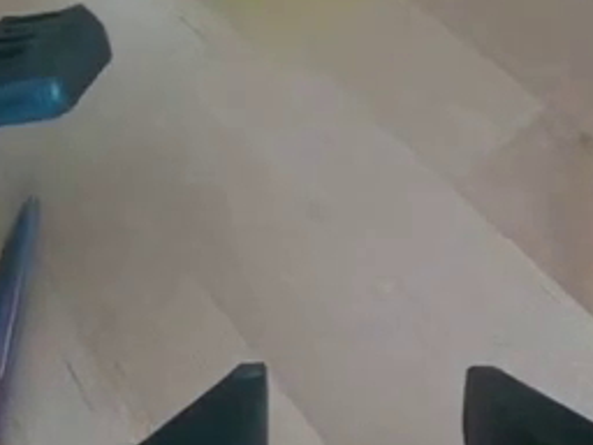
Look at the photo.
Pick the nearer of the surface at (107, 75) and the surface at (221, 399). The nearer one is the surface at (221, 399).
What distance separates the surface at (119, 3) from the camera, in millimeters? About 363 millimetres.
how far away is the surface at (353, 17) from the camera in this shot
(in millimeters) 323 millimetres or so.
depth of the surface at (202, 38)
(in millimeters) It's about 340 millimetres away.
How much distance separates the camera from the surface at (432, 117), in millimeters? Around 291 millimetres.
dist the surface at (107, 75) to the surface at (295, 144), in millimeters? Somewhere around 101 millimetres.
